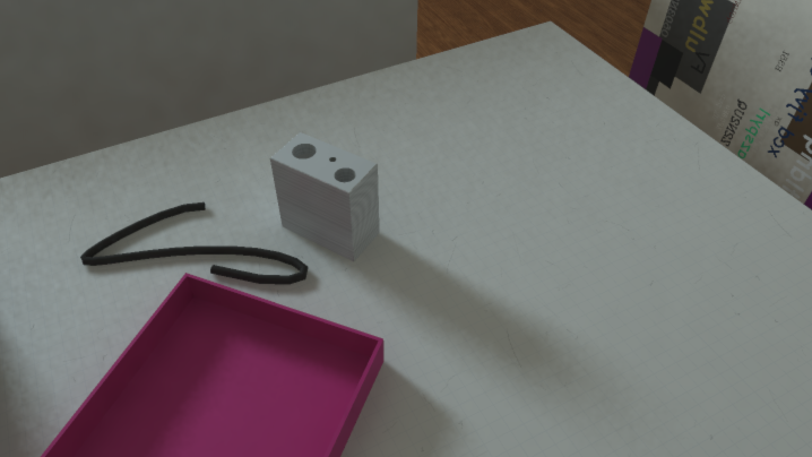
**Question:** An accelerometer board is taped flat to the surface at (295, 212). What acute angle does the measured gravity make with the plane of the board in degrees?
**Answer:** about 0 deg

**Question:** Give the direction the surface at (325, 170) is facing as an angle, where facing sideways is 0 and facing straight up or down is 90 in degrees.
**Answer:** about 90 deg

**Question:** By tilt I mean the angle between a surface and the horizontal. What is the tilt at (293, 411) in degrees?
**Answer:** about 0 deg

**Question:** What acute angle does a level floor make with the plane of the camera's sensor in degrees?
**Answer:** about 43 deg

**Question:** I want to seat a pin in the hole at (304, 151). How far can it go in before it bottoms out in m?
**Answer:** about 0.009 meters

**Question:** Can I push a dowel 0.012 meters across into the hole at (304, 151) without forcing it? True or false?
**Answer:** true

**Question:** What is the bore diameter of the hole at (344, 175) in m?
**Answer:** about 0.015 meters

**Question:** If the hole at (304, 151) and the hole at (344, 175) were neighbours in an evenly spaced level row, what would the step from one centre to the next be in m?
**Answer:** about 0.039 meters

